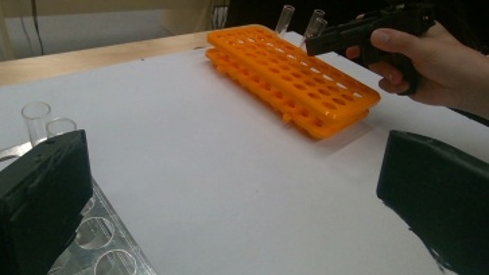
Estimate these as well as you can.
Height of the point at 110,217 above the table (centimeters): 7.2
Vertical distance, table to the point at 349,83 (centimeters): 4.4
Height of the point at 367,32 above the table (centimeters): 12.1
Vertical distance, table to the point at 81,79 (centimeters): 0.0
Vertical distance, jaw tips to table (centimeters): 14.8
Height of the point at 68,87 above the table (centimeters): 0.0
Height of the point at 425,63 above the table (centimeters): 10.9
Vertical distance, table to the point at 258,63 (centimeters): 4.8
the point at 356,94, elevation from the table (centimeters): 4.4
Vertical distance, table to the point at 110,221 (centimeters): 7.1
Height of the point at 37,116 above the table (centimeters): 11.0
